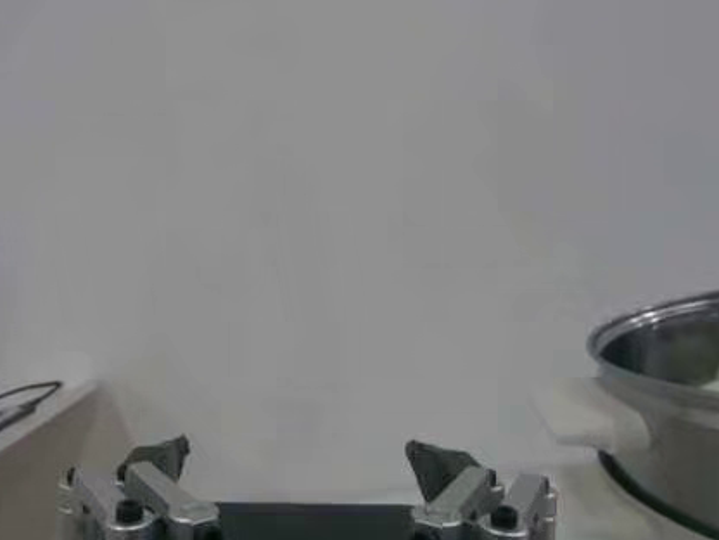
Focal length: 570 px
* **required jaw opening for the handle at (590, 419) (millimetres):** 63
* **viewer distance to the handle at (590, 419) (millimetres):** 320
